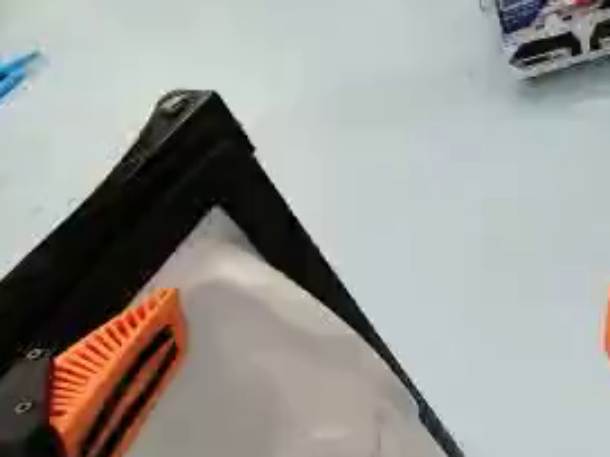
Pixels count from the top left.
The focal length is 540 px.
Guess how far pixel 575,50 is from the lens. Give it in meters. 1.26 m.
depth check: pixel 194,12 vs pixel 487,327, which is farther Pixel 194,12.
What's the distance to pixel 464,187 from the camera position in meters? 1.24 m.
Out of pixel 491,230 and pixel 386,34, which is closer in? Pixel 491,230.
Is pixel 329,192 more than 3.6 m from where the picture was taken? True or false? False.
